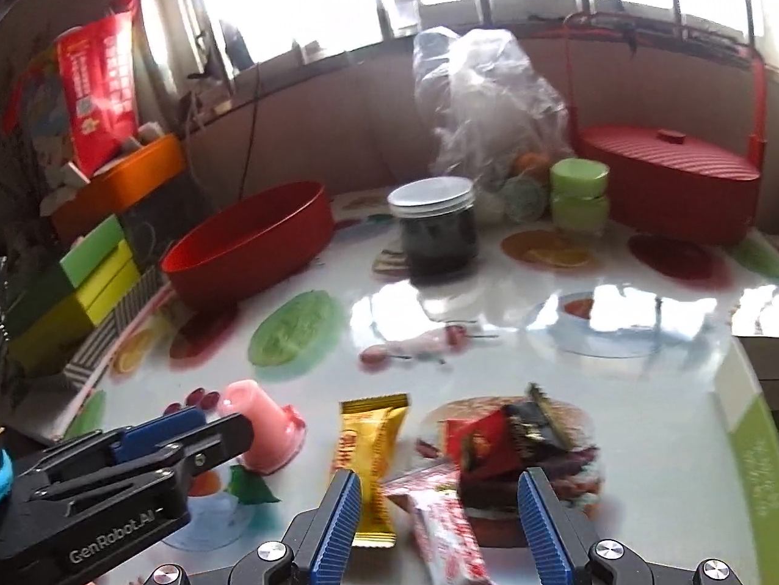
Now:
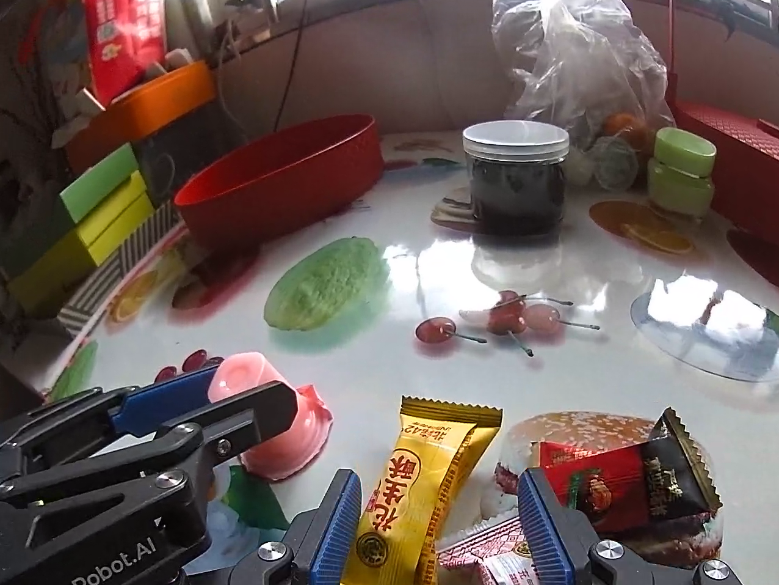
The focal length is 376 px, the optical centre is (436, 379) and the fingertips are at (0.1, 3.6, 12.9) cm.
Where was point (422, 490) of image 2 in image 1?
[363, 448]
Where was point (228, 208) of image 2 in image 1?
[209, 273]
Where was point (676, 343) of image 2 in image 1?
[563, 339]
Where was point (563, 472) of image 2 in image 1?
[459, 437]
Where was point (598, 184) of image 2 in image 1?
[510, 219]
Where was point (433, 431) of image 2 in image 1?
[368, 416]
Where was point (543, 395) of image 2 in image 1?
[453, 390]
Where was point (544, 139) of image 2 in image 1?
[452, 193]
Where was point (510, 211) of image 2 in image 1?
[433, 255]
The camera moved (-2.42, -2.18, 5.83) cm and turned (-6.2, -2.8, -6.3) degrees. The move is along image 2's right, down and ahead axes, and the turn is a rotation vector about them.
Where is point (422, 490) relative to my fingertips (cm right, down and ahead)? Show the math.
In image 1: (363, 448)
Lens distortion: small
Without the rotation = (363, 448) rotated by (6.2, 2.8, 6.3) degrees = (378, 399)
Shift in y = 399 - 490 = -91 px
Pixels from centre = 399 - 379 = 20 px
Depth = (focal length × move down - pixels from centre × move ahead) / shift = (376 × (-2.18) - 20 × 5.83) / (-91) = (-819.68 - 116.6) / (-91) = -936.28 / (-91) = 10.3 cm
Right of the camera = (x - centre x) × depth / focal length = (422 - 436) × 10.3 / 376 = -0.4 cm
Down from the camera = (y - centre y) × depth / focal length = (490 - 379) × 10.3 / 376 = 3.0 cm
Offset = (right, down, depth) - fingertips = (-0.4, 3.0, 10.3) - (0.1, 3.6, 12.9) = (-0.5, -0.6, -2.6) cm
Is that point where the fingertips would close? maybe
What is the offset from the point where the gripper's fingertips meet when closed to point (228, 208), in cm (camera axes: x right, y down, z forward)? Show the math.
In image 1: (209, 273)
Lens distortion: too large to triangulate
Estimated depth ≈ 23.9 cm
Right of the camera ≈ -16.3 cm
Down from the camera ≈ -13.4 cm
Offset = (right, down, depth) - fingertips = (-16.3, -13.4, 23.9) - (0.1, 3.6, 12.9) = (-16.4, -17.0, 11.0) cm
Is that point where the fingertips would close? no
